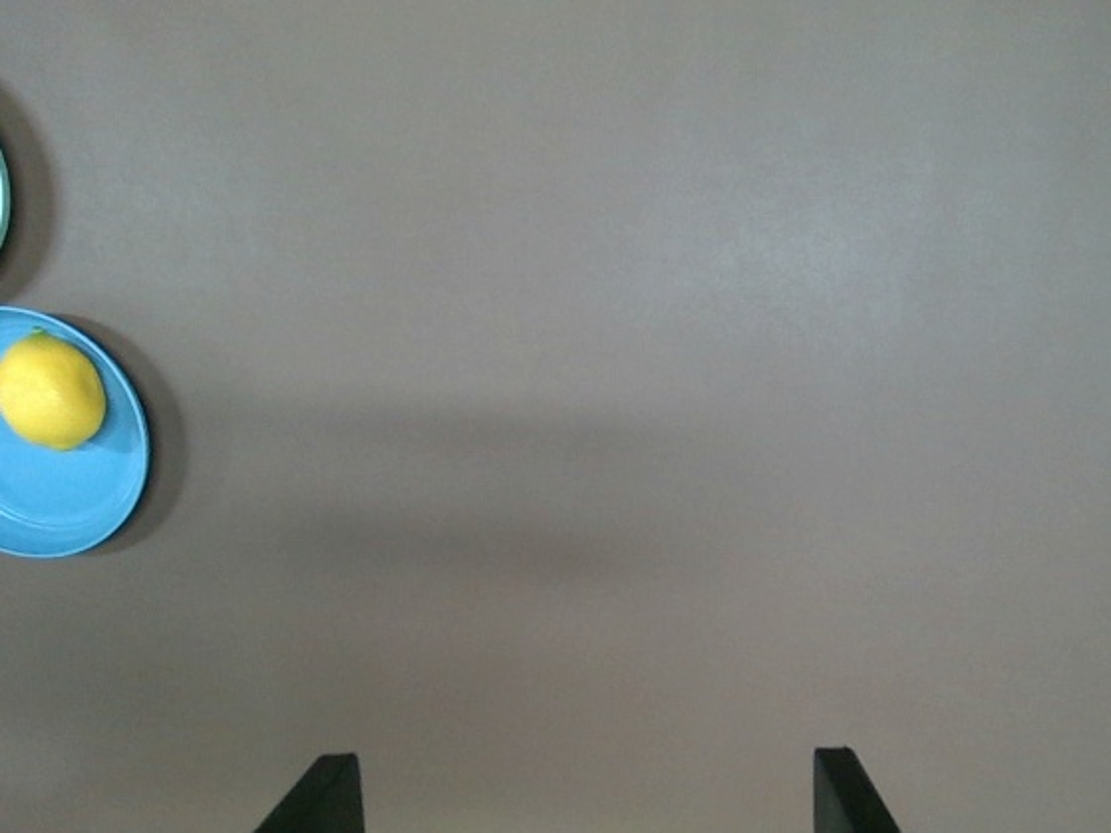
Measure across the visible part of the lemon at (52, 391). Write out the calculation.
True size: about 8.3 cm
Edges: (52, 336), (52, 448)
Size in pixels = 448 - 336 = 112 px
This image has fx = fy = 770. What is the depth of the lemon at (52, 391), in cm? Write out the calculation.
Distance = focal length * true size / size in pixels = 770 * 8.3 / 112 = 57.1 cm
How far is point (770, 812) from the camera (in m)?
0.661
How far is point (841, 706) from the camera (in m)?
0.638
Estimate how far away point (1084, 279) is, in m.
0.561
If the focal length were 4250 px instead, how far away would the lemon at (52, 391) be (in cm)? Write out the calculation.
Distance = focal length * true size / size in pixels = 4250 * 8.3 / 112 = 315.0 cm
